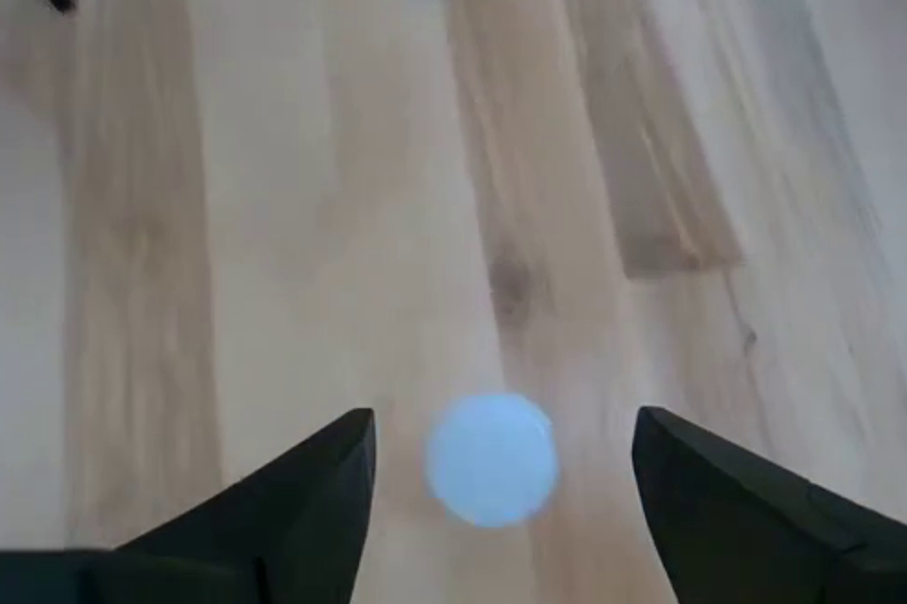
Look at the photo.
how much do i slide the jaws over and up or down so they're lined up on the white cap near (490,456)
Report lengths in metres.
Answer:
0.003 m to the left and 0.008 m down
